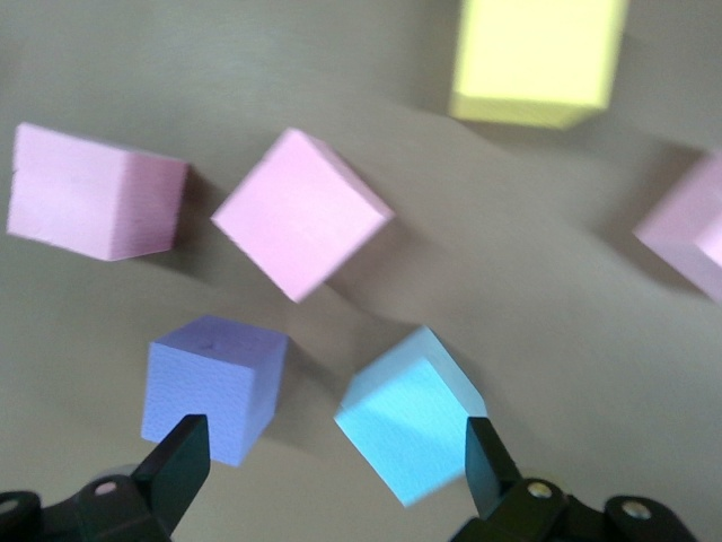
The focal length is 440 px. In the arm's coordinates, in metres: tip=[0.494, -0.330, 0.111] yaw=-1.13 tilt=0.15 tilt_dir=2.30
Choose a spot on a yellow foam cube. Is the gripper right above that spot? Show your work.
Yellow foam cube: at (535, 59)
Spot straight below the gripper: (375, 347)
Offset right in the picture ≈ 0.080 m
Offset up in the picture ≈ 0.149 m
Picture right, in the arm's axes = (cos(yaw), sin(yaw)) = (cos(-1.13), sin(-1.13)) = (0.427, -0.904)
Picture up, in the arm's axes = (-sin(yaw), cos(yaw)) = (0.904, 0.427)
Move = offset right · picture right + offset up · picture up = 0.080 · (0.427, -0.904) + 0.149 · (0.904, 0.427) = (0.169, -0.009) m
Goal = tip + move = (0.494, -0.330) + (0.169, -0.009) = (0.663, -0.339) m
Distance to move = √(0.169² + (-0.009)²) = 0.169 m
Lined up (within 0.02 m)? 0.169 ≥ 0.02, so no
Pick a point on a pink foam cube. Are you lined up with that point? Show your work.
Pink foam cube: at (683, 228)
Spot straight below the gripper: (375, 347)
Offset right in the picture ≈ 0.158 m
Offset up in the picture ≈ 0.075 m
Picture right, in the arm's axes = (cos(yaw), sin(yaw)) = (cos(-1.13), sin(-1.13)) = (0.427, -0.904)
Picture up, in the arm's axes = (-sin(yaw), cos(yaw)) = (0.904, 0.427)
Move = offset right · picture right + offset up · picture up = 0.158 · (0.427, -0.904) + 0.075 · (0.904, 0.427) = (0.135, -0.111) m
Goal = tip + move = (0.494, -0.330) + (0.135, -0.111) = (0.629, -0.441) m
Distance to move = √(0.135² + (-0.111)²) = 0.175 m
Lined up (within 0.02 m)? 0.175 ≥ 0.02, so no
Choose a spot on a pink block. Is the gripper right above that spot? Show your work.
Pink block: at (98, 200)
Spot straight below the gripper: (375, 347)
Offset right in the picture ≈ -0.137 m
Offset up in the picture ≈ 0.096 m
Picture right, in the arm's axes = (cos(yaw), sin(yaw)) = (cos(-1.13), sin(-1.13)) = (0.427, -0.904)
Picture up, in the arm's axes = (-sin(yaw), cos(yaw)) = (0.904, 0.427)
Move = offset right · picture right + offset up · picture up = -0.137 · (0.427, -0.904) + 0.096 · (0.904, 0.427) = (0.028, 0.165) m
Goal = tip + move = (0.494, -0.330) + (0.028, 0.165) = (0.522, -0.165) m
Distance to move = √(0.028² + 0.165²) = 0.167 m
Lined up (within 0.02 m)? 0.167 ≥ 0.02, so no
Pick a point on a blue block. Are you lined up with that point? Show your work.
Blue block: at (217, 367)
Spot straight below the gripper: (375, 347)
Offset right in the picture ≈ -0.078 m
Offset up in the picture ≈ 0.005 m, after correcting for the viewing angle (in raw pixels, the point is below the landing spot)
Picture right, in the arm's axes = (cos(yaw), sin(yaw)) = (cos(-1.13), sin(-1.13)) = (0.427, -0.904)
Picture up, in the arm's axes = (-sin(yaw), cos(yaw)) = (0.904, 0.427)
Move = offset right · picture right + offset up · picture up = -0.078 · (0.427, -0.904) + 0.005 · (0.904, 0.427) = (-0.029, 0.073) m
Goal = tip + move = (0.494, -0.330) + (-0.029, 0.073) = (0.465, -0.257) m
Distance to move = √((-0.029)² + 0.073²) = 0.079 m
Lined up (within 0.02 m)? 0.079 ≥ 0.02, so no
